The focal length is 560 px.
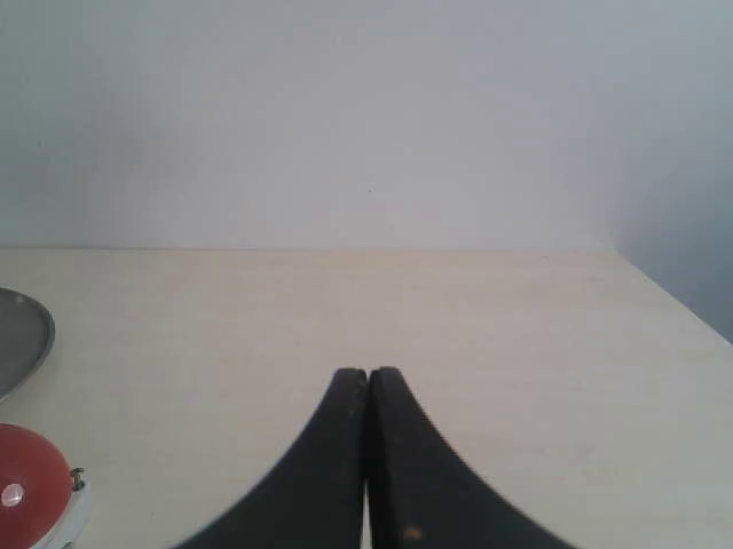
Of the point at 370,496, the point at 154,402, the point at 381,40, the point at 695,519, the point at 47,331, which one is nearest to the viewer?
the point at 370,496

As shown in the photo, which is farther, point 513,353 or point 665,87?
point 665,87

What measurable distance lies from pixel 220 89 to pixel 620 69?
421 mm

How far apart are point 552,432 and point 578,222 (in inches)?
13.82

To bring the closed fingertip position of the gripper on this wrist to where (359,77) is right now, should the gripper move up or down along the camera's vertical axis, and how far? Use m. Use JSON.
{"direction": "up", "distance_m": 0.216}

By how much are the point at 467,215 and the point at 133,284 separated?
0.379 m

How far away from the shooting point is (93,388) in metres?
0.424

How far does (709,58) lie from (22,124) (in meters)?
0.723

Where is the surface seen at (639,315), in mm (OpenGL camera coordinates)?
(284, -64, -587)

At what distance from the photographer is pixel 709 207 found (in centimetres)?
70.6

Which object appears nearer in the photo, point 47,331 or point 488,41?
point 47,331

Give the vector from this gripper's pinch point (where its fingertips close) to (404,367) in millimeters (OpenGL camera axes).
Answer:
(32, -63, -354)

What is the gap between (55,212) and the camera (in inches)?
24.62

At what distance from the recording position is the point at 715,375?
1.641 ft

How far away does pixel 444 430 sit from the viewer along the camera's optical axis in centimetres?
41.1

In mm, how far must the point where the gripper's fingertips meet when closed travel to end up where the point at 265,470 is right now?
276

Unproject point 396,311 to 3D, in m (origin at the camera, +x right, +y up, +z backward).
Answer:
(0.032, -0.058, -0.555)

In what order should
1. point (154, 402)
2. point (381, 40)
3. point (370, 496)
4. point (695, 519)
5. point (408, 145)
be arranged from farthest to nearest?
point (408, 145) > point (381, 40) > point (154, 402) > point (695, 519) > point (370, 496)

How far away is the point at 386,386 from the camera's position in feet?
0.349

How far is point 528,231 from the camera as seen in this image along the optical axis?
69.7 cm

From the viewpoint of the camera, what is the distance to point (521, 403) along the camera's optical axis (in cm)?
44.5

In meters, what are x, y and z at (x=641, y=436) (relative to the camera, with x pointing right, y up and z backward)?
(0.205, -0.136, -0.421)

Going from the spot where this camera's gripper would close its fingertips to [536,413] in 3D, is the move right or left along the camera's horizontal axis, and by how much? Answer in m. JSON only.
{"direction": "right", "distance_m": 0.130}

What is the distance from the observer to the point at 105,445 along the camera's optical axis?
0.375 metres

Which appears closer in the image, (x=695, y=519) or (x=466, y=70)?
(x=695, y=519)

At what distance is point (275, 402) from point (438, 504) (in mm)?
372

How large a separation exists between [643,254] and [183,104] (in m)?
0.584
